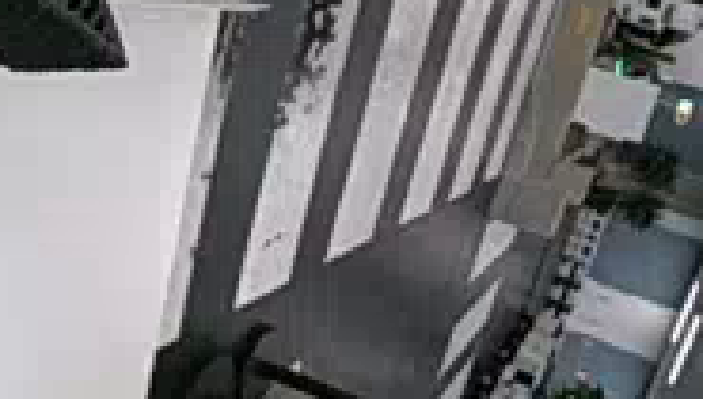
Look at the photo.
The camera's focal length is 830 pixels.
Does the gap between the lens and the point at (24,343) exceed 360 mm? yep
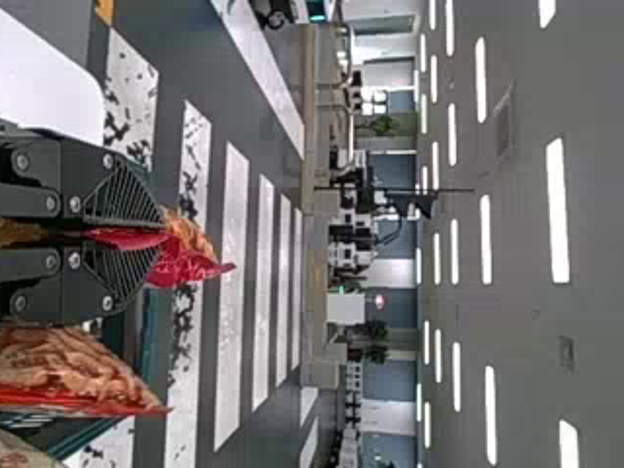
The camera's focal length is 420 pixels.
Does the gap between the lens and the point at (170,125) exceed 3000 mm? nope
